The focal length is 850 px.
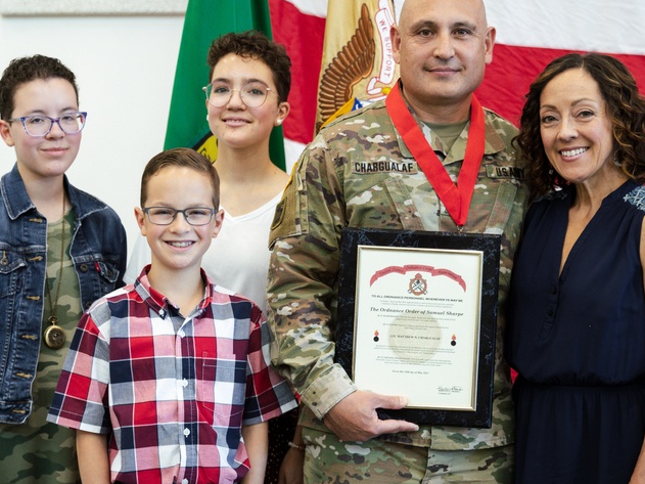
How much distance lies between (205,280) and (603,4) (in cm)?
189

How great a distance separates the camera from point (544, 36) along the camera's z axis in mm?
2976

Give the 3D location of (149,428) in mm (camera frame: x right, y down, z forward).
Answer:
(-348, 374, 1730)

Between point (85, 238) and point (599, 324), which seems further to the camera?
point (85, 238)

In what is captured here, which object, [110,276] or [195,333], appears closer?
[195,333]

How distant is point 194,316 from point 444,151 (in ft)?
2.14

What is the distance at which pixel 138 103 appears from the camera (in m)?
3.38

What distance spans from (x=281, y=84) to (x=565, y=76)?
80cm

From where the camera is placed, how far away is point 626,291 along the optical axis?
5.45 feet

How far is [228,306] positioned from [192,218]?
8.2 inches

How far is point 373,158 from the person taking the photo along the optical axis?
1.87 metres

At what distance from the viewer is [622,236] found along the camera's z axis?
1.69 metres

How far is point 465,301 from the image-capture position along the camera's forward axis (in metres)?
1.77

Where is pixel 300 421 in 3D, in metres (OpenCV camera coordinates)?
(-0.05, 0.41, 1.95)

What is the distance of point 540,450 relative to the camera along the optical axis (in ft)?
5.69

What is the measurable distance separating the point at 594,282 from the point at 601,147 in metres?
0.28

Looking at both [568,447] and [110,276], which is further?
[110,276]

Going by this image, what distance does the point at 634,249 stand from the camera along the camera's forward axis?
1674 millimetres

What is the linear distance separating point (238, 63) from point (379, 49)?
28.7 inches

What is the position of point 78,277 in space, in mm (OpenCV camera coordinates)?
(-579, 85, 2030)

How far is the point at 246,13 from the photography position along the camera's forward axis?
110 inches
